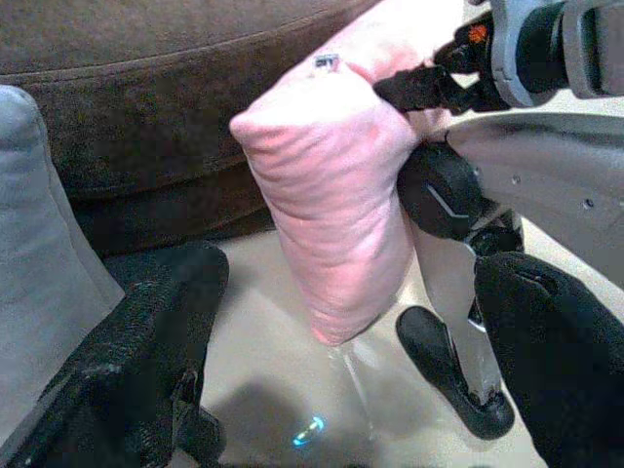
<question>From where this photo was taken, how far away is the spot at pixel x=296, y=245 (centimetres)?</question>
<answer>About 38.8 centimetres</answer>
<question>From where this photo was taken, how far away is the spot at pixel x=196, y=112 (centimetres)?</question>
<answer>About 33.7 centimetres</answer>
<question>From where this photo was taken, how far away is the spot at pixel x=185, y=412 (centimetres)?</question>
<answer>About 7.7 centimetres</answer>
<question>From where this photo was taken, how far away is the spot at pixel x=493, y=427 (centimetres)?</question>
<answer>About 52.9 centimetres</answer>
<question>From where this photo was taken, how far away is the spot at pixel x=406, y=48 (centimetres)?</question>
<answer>About 30.1 centimetres</answer>
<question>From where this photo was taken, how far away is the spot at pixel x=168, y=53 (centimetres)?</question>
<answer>About 28.2 centimetres</answer>
